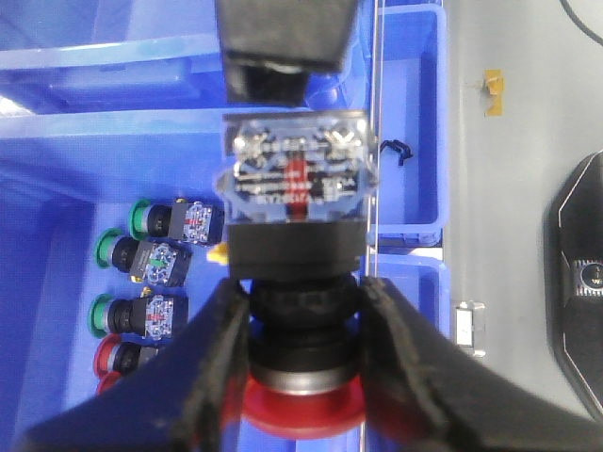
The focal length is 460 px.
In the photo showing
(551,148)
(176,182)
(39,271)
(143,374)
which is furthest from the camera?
(551,148)

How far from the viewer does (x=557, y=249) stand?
3.127ft

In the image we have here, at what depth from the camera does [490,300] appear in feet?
3.208

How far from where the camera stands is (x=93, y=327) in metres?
0.396

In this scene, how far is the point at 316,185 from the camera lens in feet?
0.328

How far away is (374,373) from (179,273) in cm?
33.4

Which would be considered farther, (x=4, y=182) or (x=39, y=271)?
(x=39, y=271)

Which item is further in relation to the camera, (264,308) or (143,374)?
(264,308)

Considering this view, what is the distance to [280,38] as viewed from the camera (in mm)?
88

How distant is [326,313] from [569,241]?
95.3 centimetres

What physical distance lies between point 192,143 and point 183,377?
230 mm

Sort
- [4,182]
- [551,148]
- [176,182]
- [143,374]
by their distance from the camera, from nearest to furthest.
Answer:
[143,374], [176,182], [4,182], [551,148]

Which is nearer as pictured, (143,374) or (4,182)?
(143,374)

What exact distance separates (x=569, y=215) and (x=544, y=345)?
0.861ft

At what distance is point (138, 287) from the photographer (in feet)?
1.383

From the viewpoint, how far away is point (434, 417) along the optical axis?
6.7cm

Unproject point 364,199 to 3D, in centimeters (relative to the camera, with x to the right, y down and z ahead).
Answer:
(1.4, -0.1, 10.3)

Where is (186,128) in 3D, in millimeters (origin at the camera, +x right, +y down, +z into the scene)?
(-68, -45, 271)

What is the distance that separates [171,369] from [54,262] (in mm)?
440

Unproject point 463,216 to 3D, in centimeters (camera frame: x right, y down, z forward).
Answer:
(36.3, 2.5, 104.7)

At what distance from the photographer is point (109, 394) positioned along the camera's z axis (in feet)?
0.219

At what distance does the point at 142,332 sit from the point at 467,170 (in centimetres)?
87.6

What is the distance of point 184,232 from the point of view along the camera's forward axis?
0.396 m
